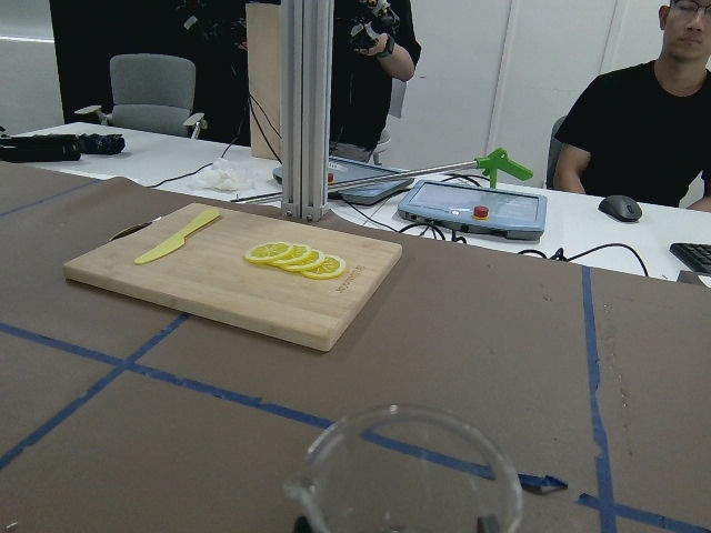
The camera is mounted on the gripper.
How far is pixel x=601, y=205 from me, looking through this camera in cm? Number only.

120.6

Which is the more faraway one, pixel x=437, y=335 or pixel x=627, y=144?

pixel x=627, y=144

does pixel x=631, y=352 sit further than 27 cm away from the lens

Yes.

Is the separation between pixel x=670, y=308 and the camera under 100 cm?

Yes.

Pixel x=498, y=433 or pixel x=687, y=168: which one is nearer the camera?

pixel x=498, y=433

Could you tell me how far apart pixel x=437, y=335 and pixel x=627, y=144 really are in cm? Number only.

129.1

